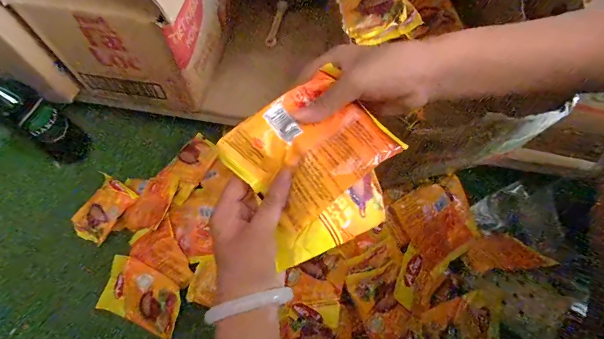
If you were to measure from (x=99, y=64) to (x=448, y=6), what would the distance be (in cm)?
59.0

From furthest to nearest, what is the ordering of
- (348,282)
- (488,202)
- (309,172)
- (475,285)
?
(488,202) > (475,285) > (348,282) > (309,172)

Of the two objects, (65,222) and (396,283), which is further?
(65,222)

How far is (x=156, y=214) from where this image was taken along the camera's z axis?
55.8 centimetres

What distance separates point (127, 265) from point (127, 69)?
0.326 meters

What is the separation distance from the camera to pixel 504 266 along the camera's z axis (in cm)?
51.8

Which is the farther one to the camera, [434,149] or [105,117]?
[105,117]

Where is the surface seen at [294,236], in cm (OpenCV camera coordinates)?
(-0.6, 5.4, 24.9)

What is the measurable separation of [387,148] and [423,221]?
12.46 inches

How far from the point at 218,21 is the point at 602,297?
0.761 meters

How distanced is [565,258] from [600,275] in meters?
0.045

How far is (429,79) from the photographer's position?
242 millimetres

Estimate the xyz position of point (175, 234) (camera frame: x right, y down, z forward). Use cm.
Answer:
(-22.7, 11.7, 55.1)

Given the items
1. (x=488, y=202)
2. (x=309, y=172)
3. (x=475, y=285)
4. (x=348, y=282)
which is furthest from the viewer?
(x=488, y=202)

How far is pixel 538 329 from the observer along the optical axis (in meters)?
0.486

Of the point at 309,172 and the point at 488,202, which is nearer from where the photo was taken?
the point at 309,172

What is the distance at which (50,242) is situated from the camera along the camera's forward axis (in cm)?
58.7

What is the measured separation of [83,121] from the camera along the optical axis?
0.602 meters

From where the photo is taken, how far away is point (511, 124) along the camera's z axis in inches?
13.70

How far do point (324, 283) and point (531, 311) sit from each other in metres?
0.344

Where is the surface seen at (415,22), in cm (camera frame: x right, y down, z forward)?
(17.5, -22.7, 47.3)

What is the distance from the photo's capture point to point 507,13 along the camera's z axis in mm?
510

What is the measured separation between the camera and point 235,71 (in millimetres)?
564
